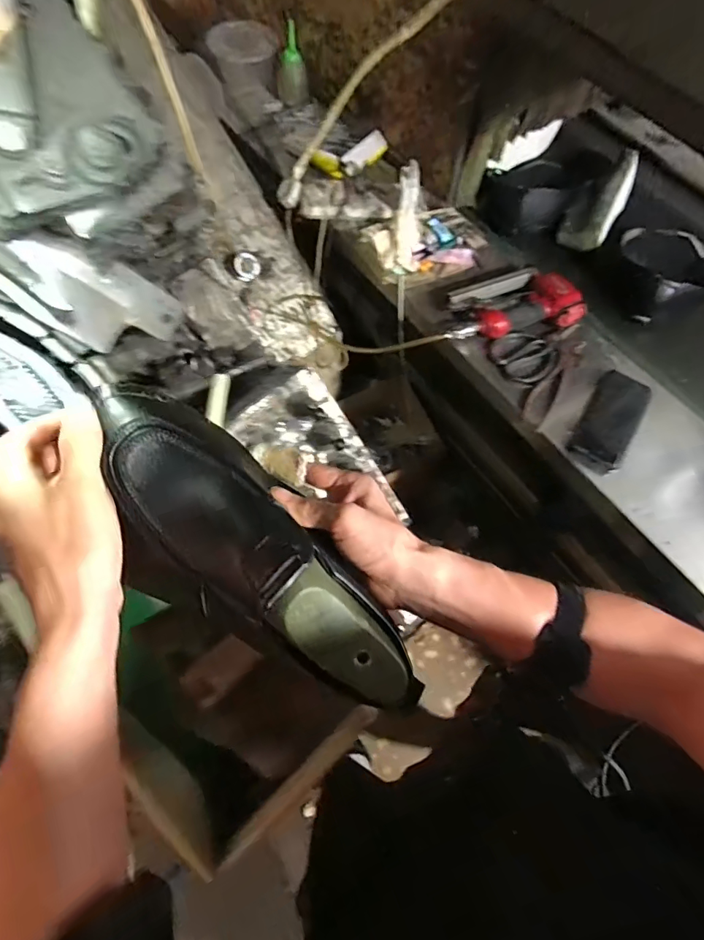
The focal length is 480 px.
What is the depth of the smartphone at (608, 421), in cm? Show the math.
Edges: (631, 377), (587, 464)
True size across the line of sight ≈ 16.5 cm
Size in pixels = √((631 − 587)² + (464 − 377)²) = 97 px
Depth = focal length × true size ÷ size in pixels = 480 × 16.5 ÷ 97 = 81.6 cm
